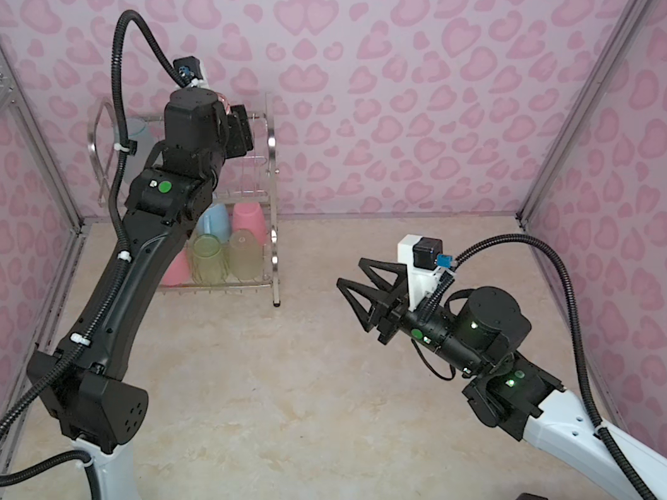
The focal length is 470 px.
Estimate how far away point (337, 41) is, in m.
0.927
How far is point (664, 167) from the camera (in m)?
0.841
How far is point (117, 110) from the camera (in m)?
0.523
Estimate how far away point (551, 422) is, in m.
0.507
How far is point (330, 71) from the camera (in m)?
0.975
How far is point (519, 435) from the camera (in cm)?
54.2
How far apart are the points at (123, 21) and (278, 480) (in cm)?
73.6
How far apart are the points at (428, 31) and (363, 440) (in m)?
0.787
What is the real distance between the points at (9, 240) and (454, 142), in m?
1.010
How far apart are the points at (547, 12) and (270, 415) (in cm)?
92.0
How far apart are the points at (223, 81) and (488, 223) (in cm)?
75.4
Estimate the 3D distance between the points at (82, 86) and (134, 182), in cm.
56.5
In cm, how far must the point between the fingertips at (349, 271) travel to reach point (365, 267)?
2.8
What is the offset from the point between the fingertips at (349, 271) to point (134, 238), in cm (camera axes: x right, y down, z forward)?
-26.0, -4.1, -15.5
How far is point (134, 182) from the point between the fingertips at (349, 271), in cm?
31.5
